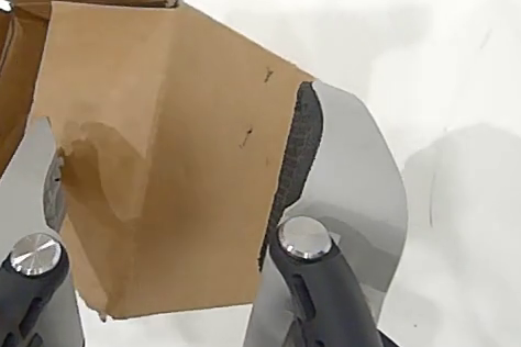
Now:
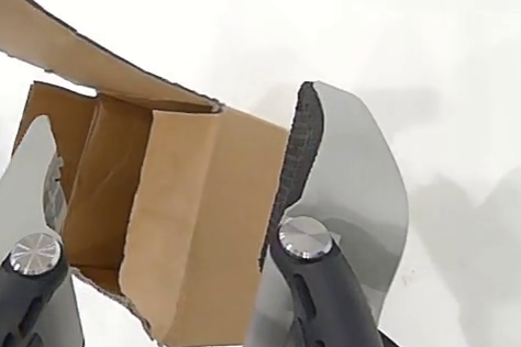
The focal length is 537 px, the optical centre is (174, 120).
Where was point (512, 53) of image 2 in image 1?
[358, 48]
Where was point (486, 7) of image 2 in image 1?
out of view
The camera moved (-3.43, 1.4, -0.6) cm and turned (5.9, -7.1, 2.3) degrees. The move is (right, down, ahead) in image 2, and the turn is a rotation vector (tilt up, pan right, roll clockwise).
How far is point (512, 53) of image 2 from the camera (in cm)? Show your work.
In image 1: (358, 48)
Lens distortion: too large to triangulate
Estimated depth ≈ 17.8 cm
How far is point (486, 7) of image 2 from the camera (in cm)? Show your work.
In image 1: out of view, so can't triangulate
Estimated depth ≈ 18.9 cm
